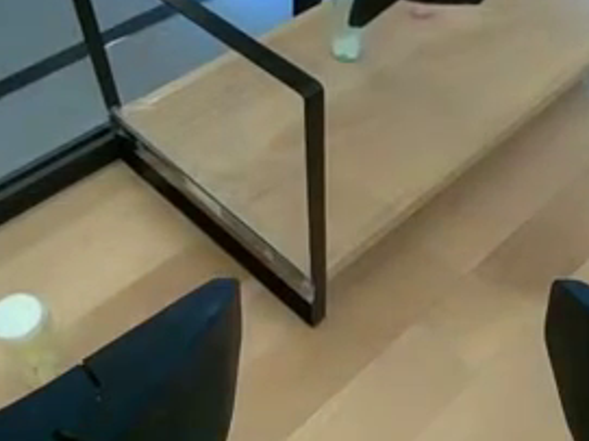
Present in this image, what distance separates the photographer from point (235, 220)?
42.6cm

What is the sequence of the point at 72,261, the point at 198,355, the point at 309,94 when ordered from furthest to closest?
the point at 72,261 → the point at 309,94 → the point at 198,355

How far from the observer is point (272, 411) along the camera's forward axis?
389 millimetres

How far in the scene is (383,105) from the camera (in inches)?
19.32

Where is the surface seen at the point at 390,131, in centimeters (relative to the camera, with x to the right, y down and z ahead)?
(6.5, -6.0, 47.2)

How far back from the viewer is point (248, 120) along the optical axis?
0.480 meters

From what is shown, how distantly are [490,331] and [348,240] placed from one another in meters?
0.103

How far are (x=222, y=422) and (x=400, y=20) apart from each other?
0.505 m

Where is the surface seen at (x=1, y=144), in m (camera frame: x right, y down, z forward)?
(-0.721, -0.189, 1.761)

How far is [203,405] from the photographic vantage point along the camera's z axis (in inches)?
3.52

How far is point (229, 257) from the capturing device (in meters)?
0.459

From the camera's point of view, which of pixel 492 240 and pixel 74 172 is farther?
pixel 74 172

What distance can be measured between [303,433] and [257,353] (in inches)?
2.20

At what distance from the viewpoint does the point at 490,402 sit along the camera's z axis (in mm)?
390

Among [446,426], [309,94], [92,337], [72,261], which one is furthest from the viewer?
[72,261]

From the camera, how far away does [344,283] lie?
1.459ft

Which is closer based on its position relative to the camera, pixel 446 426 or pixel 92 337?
pixel 446 426

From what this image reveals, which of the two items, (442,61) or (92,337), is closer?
(92,337)

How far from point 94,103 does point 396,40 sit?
1.471m

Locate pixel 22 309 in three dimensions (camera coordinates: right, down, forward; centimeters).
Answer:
(-13.6, 4.5, 36.1)

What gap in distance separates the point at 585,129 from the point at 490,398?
25.4 centimetres

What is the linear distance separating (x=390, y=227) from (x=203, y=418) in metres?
0.344

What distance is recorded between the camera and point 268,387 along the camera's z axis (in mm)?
399
